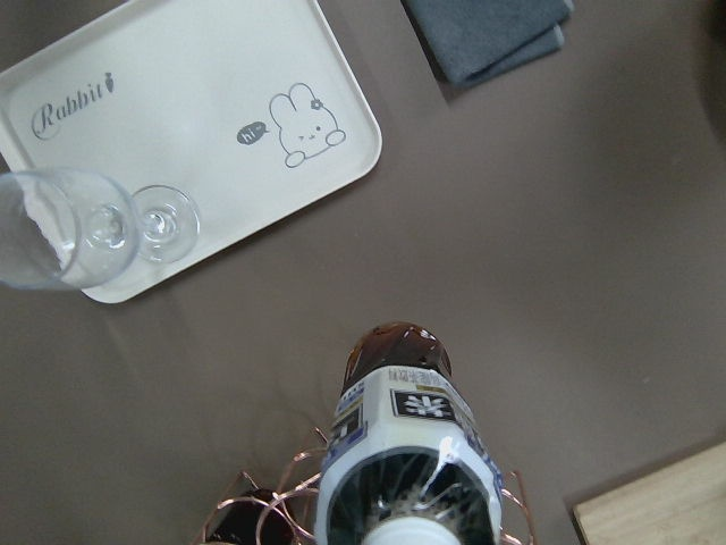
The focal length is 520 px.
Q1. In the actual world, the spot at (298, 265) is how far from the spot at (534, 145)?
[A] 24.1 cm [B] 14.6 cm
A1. A

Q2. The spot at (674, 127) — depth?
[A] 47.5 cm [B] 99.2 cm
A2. A

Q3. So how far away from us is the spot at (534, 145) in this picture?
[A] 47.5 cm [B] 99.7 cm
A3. A

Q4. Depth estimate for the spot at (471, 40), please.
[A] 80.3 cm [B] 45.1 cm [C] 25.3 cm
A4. B

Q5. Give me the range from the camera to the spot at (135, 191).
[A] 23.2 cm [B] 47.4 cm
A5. B

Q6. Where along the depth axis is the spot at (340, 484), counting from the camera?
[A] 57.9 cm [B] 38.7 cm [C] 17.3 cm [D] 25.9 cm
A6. C

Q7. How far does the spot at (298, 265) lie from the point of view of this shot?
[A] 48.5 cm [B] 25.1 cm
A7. A

